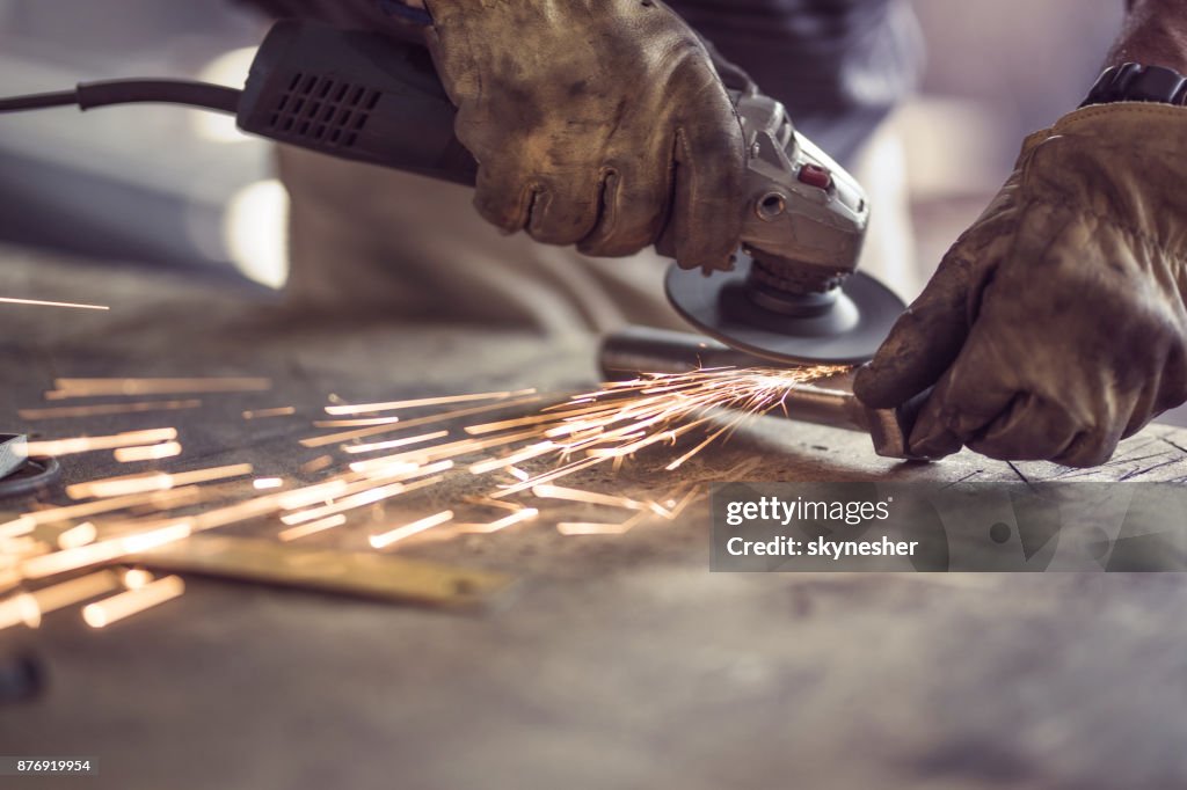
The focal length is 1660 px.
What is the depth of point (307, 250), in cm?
105.2
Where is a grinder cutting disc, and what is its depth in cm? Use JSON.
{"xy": [779, 329], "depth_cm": 80.2}
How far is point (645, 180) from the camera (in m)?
0.761
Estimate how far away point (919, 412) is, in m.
0.739
